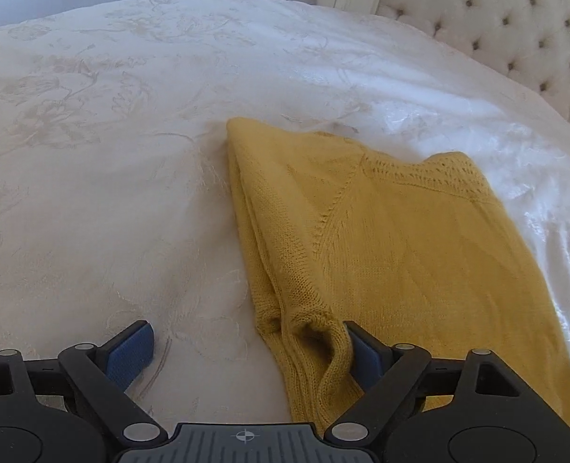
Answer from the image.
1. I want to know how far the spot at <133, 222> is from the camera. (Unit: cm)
about 16.1 cm
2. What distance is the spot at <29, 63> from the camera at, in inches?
about 10.2 in
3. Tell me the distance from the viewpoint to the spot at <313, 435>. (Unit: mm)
about 59 mm
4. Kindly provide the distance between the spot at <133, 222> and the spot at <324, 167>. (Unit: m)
about 0.119 m
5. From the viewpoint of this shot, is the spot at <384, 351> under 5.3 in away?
yes
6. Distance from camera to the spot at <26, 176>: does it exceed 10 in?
no
